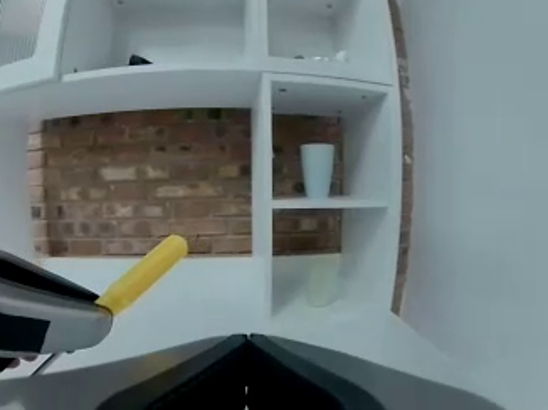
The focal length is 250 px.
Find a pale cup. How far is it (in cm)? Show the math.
Location: (316, 170)
Endpoints: (317, 143), (317, 199)
Apparent span = 199 − 143 = 56 px
Actual span ≈ 12.4 cm
Depth = focal length × actual span / apparent span = 250 × 12.4 / 56 = 55.4 cm
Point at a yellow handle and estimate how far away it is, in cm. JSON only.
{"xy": [145, 271], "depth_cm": 16.8}
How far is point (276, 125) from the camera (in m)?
0.756
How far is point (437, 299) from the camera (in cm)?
71.3
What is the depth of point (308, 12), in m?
0.632
